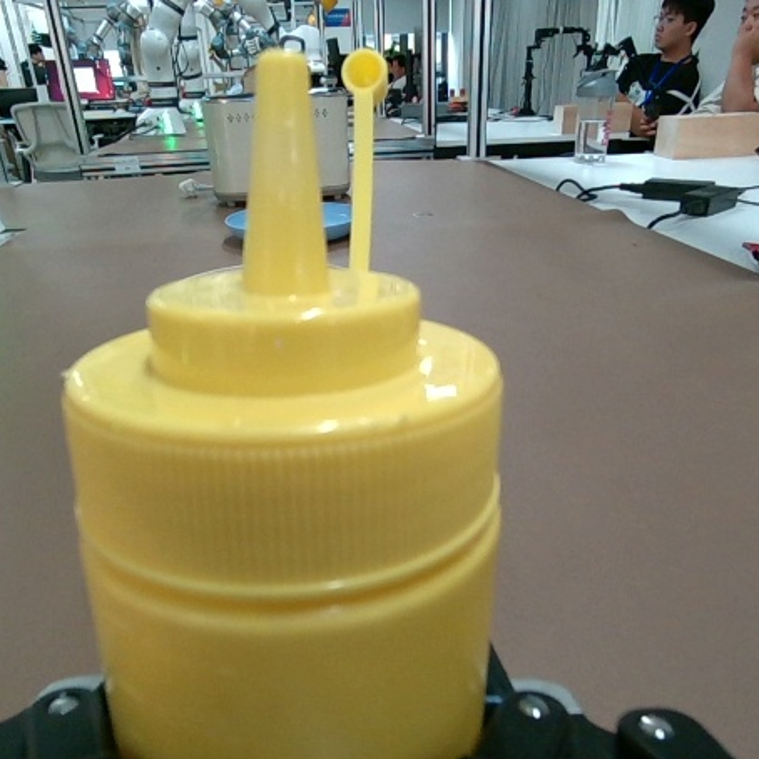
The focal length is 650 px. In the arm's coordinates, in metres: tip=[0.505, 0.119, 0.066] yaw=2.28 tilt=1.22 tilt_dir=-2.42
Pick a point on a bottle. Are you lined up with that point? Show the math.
Bottle: at (281, 550)
Spot straight below the gripper: below the picture
Error right in the picture ≈ 0.003 m
Error up in the picture ≈ -0.061 m, after correcting for the viewing angle (in raw pixels, the point is above the landing spot)
Picture right, in the arm's axes = (cos(yaw), sin(yaw)) = (cos(2.28), sin(2.28)) = (-0.651, 0.759)
Picture up, in the arm's axes = (-sin(yaw), cos(yaw)) = (-0.759, -0.651)
Move = error right · picture right + error up · picture up = 0.003 · (-0.651, 0.759) + (-0.061) · (-0.759, -0.651) = (0.044, 0.042) m
New position = tip + move = (0.505, 0.119) + (0.044, 0.042) = (0.549, 0.161) m
Distance to move = √(0.044² + 0.042²) = 0.061 m
Lined up (within 0.02 m)? 0.061 ≥ 0.02, so no
